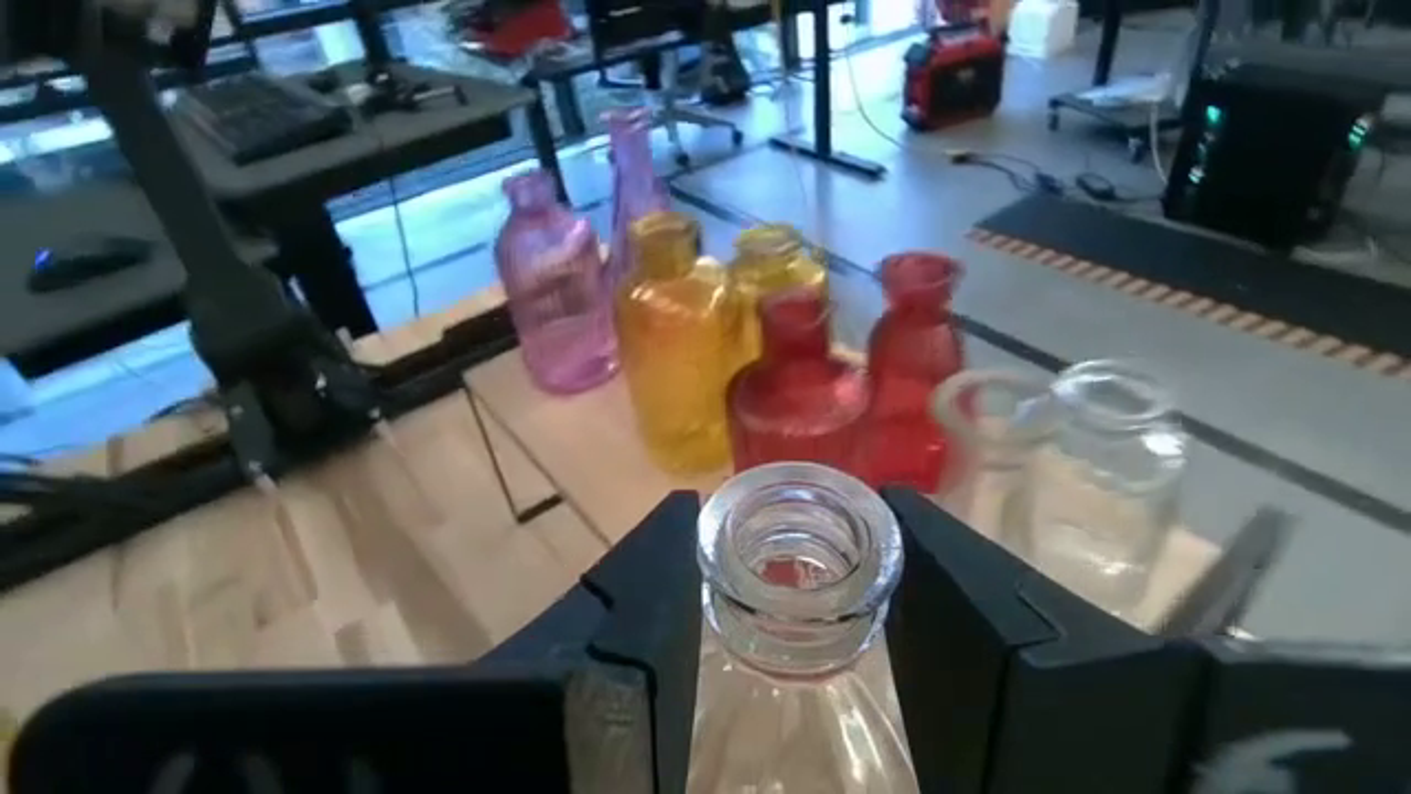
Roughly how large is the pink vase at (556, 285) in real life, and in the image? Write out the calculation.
Actual span ≈ 12.9 cm
Opposite edges: (524, 175), (586, 387)
Span in pixels = sqrt((586 - 524)^2 + (387 - 175)^2) = 221 px
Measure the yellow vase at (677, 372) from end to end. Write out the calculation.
Actual span ≈ 13.1 cm
Opposite edges: (677, 215), (677, 470)
Span in pixels = 470 - 215 = 255 px
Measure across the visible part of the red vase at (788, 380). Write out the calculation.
Actual span ≈ 5.2 cm
Opposite edges: (733, 380), (865, 380)
Span in pixels = 865 - 733 = 132 px
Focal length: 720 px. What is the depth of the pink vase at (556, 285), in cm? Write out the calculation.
Depth = focal length * actual span / span in pixels = 720 * 12.9 / 221 = 42.0 cm
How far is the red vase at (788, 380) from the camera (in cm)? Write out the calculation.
Depth = focal length * actual span / span in pixels = 720 * 5.2 / 132 = 28.4 cm
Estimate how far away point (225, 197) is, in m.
0.882
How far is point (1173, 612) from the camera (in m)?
0.272
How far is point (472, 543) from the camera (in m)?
0.558
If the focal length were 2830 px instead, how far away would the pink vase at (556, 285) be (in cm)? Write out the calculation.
Depth = focal length * actual span / span in pixels = 2830 * 12.9 / 221 = 165.2 cm
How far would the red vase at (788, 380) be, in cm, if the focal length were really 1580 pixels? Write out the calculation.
Depth = focal length * actual span / span in pixels = 1580 * 5.2 / 132 = 62.2 cm
